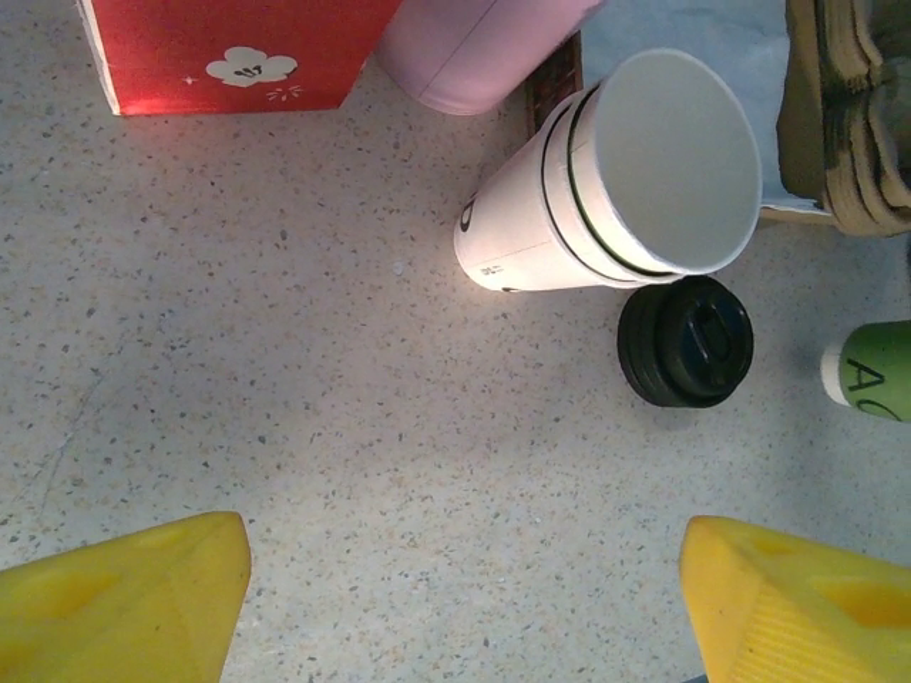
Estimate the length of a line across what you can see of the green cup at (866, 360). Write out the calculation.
Actual size ≈ 6.4 cm
Edges: (866, 325), (866, 411)
Size in pixels = 411 − 325 = 86 px
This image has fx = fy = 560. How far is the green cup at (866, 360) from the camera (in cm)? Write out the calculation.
Distance from the camera = focal length × actual size / size in pixels = 560 × 6.4 / 86 = 41.7 cm
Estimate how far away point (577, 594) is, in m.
0.349
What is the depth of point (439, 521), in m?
0.313
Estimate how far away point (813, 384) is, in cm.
46.1
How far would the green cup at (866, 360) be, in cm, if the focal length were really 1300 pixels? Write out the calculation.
Distance from the camera = focal length × actual size / size in pixels = 1300 × 6.4 / 86 = 96.7 cm
